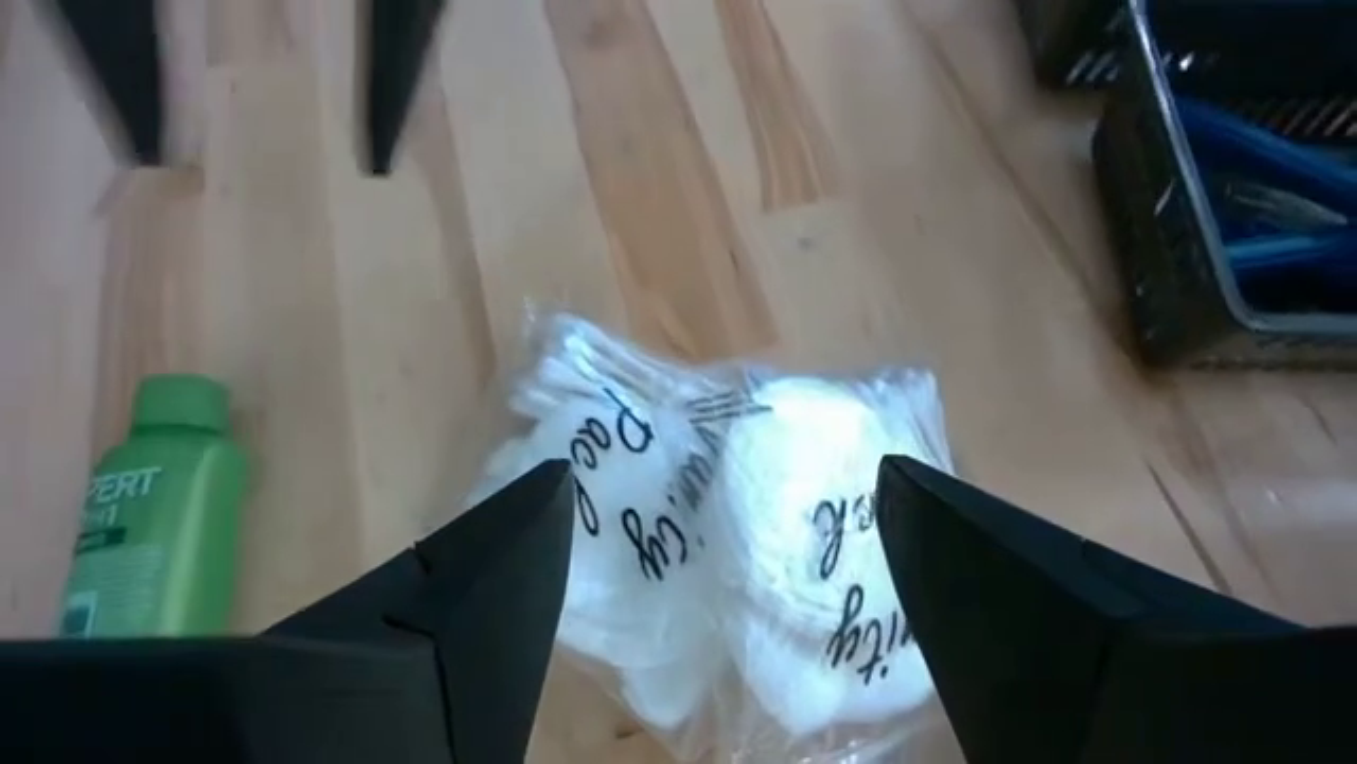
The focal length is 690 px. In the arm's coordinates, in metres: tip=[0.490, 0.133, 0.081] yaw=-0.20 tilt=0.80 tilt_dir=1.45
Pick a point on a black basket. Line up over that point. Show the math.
Black basket: pixel (1199, 327)
Spot straight below the gripper: (742, 552)
Gap right in the image ≈ 0.120 m
Gap up in the image ≈ 0.057 m
Image right, in the arm's axes = (cos(yaw), sin(yaw)) = (cos(-0.20), sin(-0.20)) = (0.980, -0.199)
Image up, in the arm's axes = (-sin(yaw), cos(yaw)) = (0.199, 0.980)
Move = gap right × image right + gap up × image up = 0.120 × (0.980, -0.199) + 0.057 × (0.199, 0.980) = (0.129, 0.032) m
Goal = tip + move = (0.490, 0.133) + (0.129, 0.032) = (0.619, 0.165) m
Distance to move = √(0.129² + 0.032²) = 0.133 m
Lined up already (within 0.02 m)? 0.133 ≥ 0.02, so no
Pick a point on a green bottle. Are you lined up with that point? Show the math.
Green bottle: pixel (153, 571)
Spot straight below the gripper: (742, 552)
Gap right in the image ≈ -0.140 m
Gap up in the image ≈ -0.002 m
Image right, in the arm's axes = (cos(yaw), sin(yaw)) = (cos(-0.20), sin(-0.20)) = (0.980, -0.199)
Image up, in the arm's axes = (-sin(yaw), cos(yaw)) = (0.199, 0.980)
Move = gap right × image right + gap up × image up = -0.140 × (0.980, -0.199) + (-0.002) × (0.199, 0.980) = (-0.138, 0.026) m
Goal = tip + move = (0.490, 0.133) + (-0.138, 0.026) = (0.352, 0.159) m
Distance to move = √((-0.138)² + 0.026²) = 0.140 m
Lined up (within 0.02 m)? 0.140 ≥ 0.02, so no
